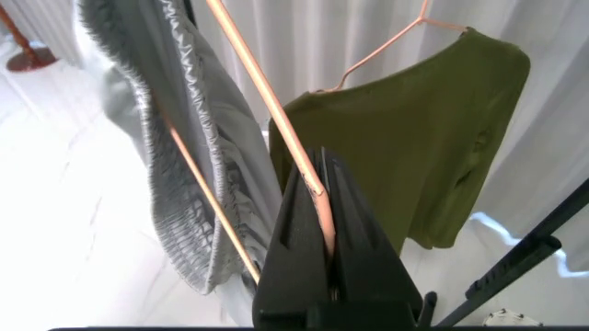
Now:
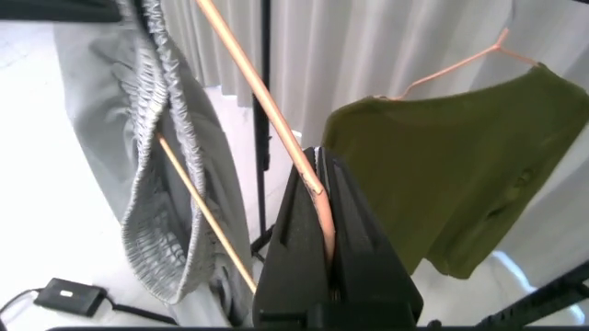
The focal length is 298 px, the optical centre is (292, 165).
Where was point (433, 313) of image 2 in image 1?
[428, 284]
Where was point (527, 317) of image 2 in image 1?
[509, 276]
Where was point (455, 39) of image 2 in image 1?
[395, 14]
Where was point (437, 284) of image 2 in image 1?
[426, 255]
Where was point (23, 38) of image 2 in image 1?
out of view
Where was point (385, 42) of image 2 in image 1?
[329, 29]
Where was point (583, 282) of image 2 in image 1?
[552, 234]
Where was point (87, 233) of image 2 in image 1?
[62, 281]
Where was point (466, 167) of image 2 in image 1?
[422, 143]
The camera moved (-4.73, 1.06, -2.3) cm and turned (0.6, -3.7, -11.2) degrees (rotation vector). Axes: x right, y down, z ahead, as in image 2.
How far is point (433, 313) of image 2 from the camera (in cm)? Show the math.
Match in image 1: (428, 284)
Lens distortion: small
With the camera's turn undone = (428, 284) rotated by (-0.6, 3.7, 11.2) degrees = (425, 318)
Parallax in x = 425 - 433 = -8 px, too small to triangulate
Depth by eye ≈ 112.4 cm
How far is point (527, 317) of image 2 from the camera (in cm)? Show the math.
Match in image 1: (509, 276)
Lens distortion: too large to triangulate
Depth by eye ≈ 54.7 cm
